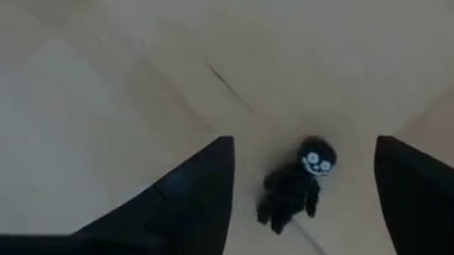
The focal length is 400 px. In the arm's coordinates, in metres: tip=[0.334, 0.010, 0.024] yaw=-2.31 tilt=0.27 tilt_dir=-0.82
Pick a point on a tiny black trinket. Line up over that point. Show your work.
Tiny black trinket: pixel (294, 184)
Where the gripper would land: (298, 125)
Offset right in the image ≈ -0.002 m
Offset up in the image ≈ -0.018 m
Image right, in the arm's axes = (cos(yaw), sin(yaw)) = (cos(-2.31), sin(-2.31)) = (-0.674, -0.739)
Image up, in the arm's axes = (-sin(yaw), cos(yaw)) = (0.739, -0.674)
Move = offset right * image right + offset up * image up = -0.002 * (-0.674, -0.739) + (-0.018) * (0.739, -0.674) = (-0.012, 0.014) m
Target = tip + move = (0.334, 0.010) + (-0.012, 0.014) = (0.322, 0.024) m
Distance to move = sqrt((-0.012)^2 + 0.014^2) = 0.018 m
Lined up before the move (within 0.02 m)? 0.018 < 0.02, so yes
